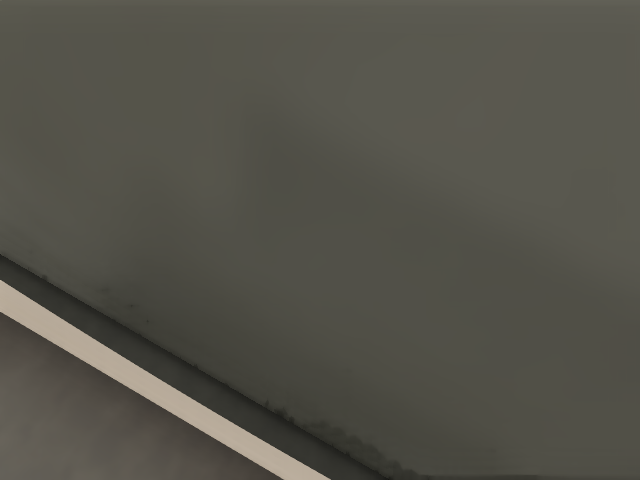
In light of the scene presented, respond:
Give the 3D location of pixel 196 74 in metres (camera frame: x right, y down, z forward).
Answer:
(-0.040, -0.054, 0.103)

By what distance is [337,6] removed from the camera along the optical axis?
7.2cm

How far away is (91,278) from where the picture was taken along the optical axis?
1.356 feet

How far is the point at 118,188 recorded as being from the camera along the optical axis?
18.7 centimetres

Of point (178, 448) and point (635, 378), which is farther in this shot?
point (178, 448)

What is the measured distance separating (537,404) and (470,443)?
4.51 inches

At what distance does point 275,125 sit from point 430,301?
96mm

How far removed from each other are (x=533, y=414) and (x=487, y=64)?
7.30 inches

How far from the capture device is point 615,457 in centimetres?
16.6

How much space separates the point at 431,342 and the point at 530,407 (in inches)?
2.57

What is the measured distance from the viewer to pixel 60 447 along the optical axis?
0.49 m

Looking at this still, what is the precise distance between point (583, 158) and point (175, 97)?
125 millimetres

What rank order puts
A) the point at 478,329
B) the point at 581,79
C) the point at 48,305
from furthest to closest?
the point at 48,305
the point at 478,329
the point at 581,79

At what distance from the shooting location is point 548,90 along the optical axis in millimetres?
66

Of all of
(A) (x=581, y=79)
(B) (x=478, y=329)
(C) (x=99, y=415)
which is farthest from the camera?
(C) (x=99, y=415)

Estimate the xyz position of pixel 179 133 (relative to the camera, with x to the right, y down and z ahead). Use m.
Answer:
(-0.057, -0.043, 0.127)

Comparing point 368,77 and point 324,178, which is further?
point 324,178

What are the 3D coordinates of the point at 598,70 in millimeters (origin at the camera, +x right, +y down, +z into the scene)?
(54, -33, 61)

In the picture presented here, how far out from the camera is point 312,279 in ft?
0.55

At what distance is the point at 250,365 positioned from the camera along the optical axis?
382mm

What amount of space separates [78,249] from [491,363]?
388mm

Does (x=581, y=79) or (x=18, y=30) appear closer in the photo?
(x=581, y=79)

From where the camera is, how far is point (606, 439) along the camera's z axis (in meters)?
0.16
